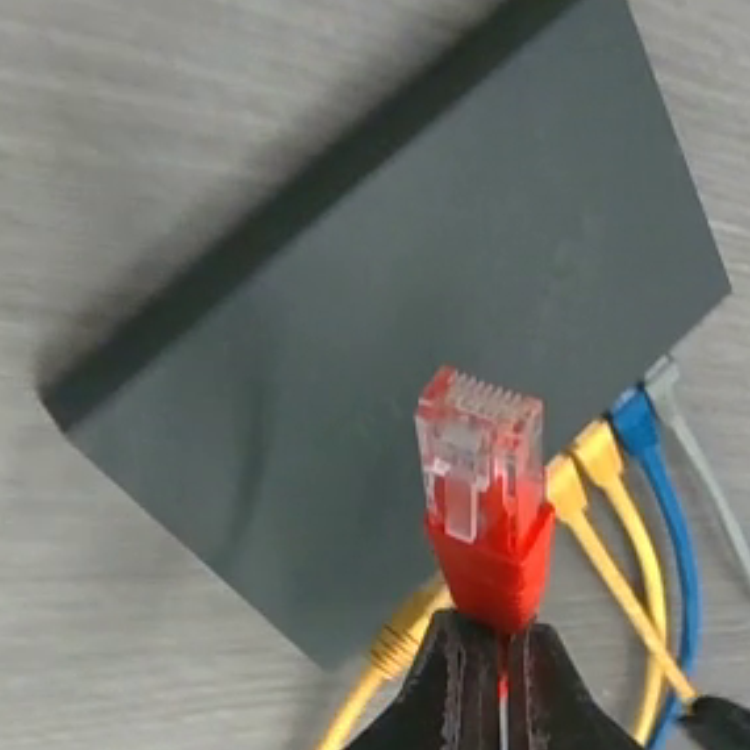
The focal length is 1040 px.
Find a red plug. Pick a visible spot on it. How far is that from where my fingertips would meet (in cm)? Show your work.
Where the fingertips would meet: pixel (497, 640), depth ~ 14.9 cm
Red plug: pixel (480, 430), depth ~ 11.1 cm
Forward = object depth - fingertip depth = 11.1 - 14.9 = -3.8 cm
Right of the fingertips ~ -0.1 cm
Down from the fingertips ~ -2.7 cm
Straight-line distance = sqrt(forward**2 + right**2 + down**2) = sqrt((-3.8)**2 + (-0.1)**2 + (-2.7)**2) = 4.7 cm
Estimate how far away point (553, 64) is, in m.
0.232
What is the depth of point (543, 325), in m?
0.264
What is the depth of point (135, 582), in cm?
25.8
